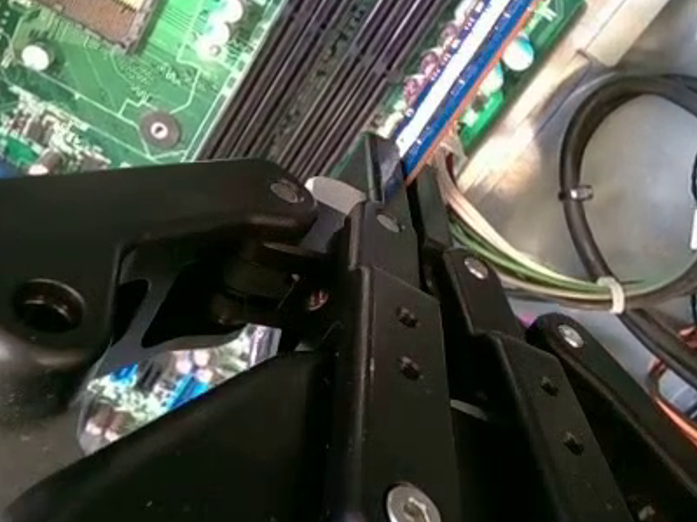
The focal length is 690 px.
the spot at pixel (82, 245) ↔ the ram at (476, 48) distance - 4.9 inches
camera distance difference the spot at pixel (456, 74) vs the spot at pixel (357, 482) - 4.3 inches
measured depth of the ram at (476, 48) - 6.8 inches
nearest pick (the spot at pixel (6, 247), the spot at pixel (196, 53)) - The spot at pixel (6, 247)
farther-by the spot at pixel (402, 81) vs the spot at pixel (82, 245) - 4.2 inches
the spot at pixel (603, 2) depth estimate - 7.2 inches
